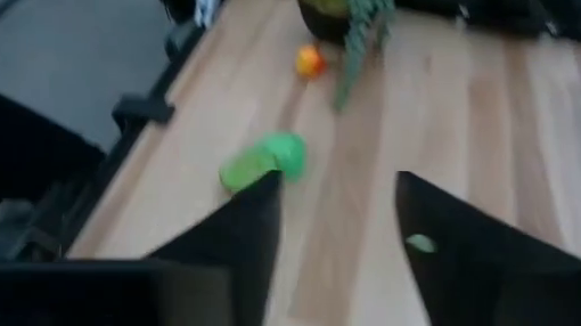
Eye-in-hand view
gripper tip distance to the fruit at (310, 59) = 31.0 centimeters.
